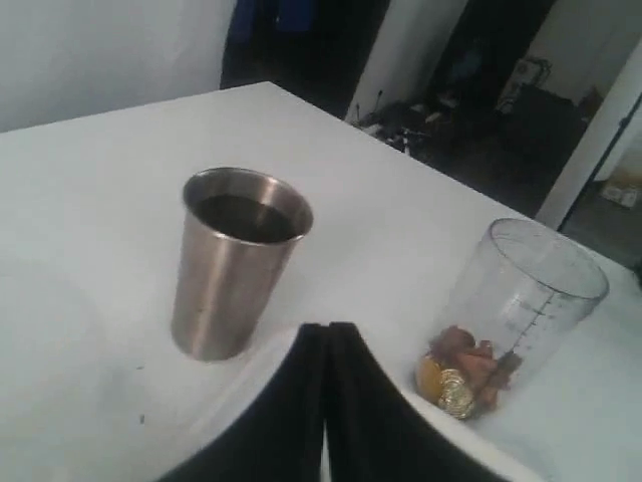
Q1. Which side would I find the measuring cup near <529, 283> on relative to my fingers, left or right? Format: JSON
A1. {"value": "right"}

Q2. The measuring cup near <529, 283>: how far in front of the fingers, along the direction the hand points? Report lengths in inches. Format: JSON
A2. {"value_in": 7.3}

